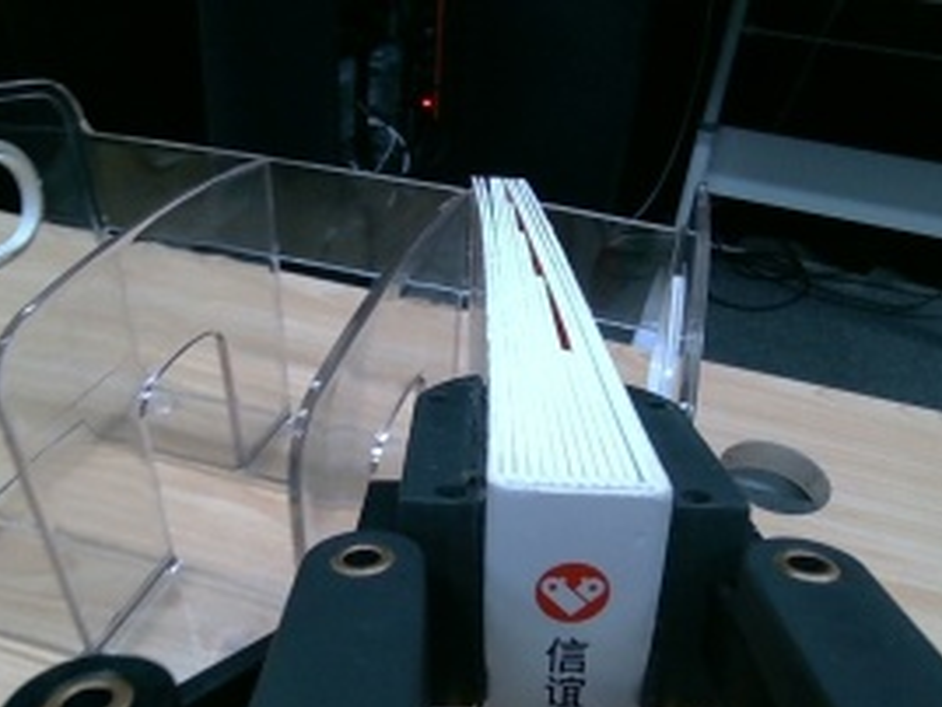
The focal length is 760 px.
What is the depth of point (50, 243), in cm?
28.7
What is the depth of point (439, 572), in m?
0.08
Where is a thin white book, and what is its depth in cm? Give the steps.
Pixel: (562, 460)
Edges: (488, 508), (670, 506)
Apparent size = sqrt((670 - 488)^2 + (508 - 506)^2) = 182 px
Real size: about 1.8 cm
Distance = focal length * real size / apparent size = 760 * 1.8 / 182 = 7.5 cm
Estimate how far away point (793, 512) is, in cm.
33.2
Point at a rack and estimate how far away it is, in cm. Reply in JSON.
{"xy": [57, 400], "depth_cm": 20.6}
